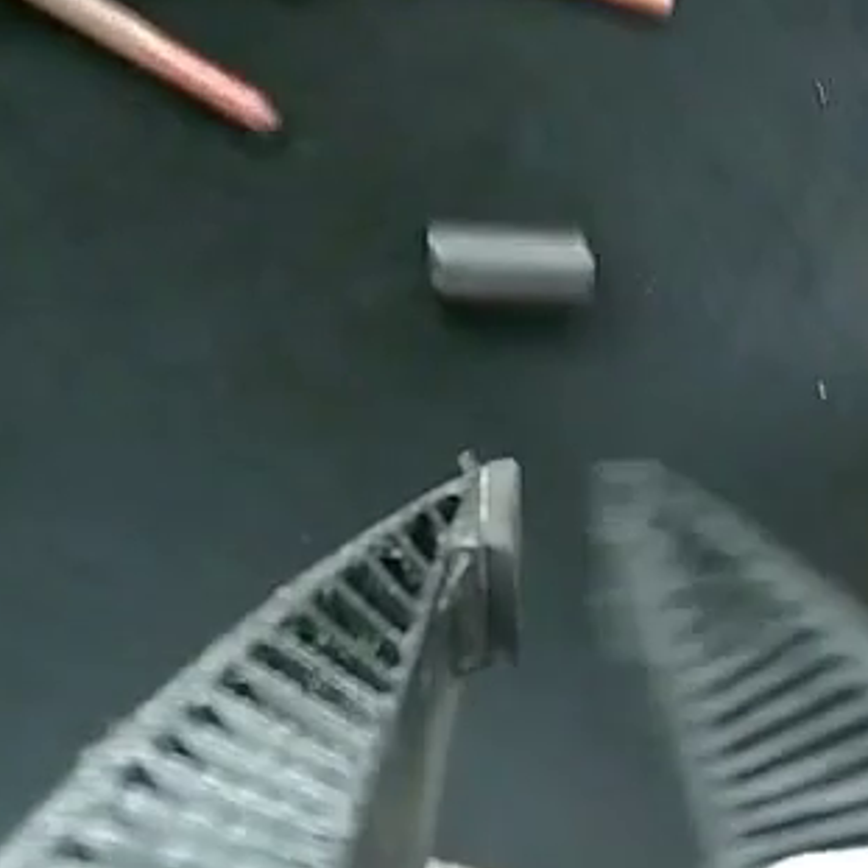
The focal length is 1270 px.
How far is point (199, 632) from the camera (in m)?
0.277
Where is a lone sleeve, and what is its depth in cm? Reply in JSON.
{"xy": [512, 263], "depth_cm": 29.2}
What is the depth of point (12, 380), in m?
0.274
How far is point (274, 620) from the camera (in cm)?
10.3
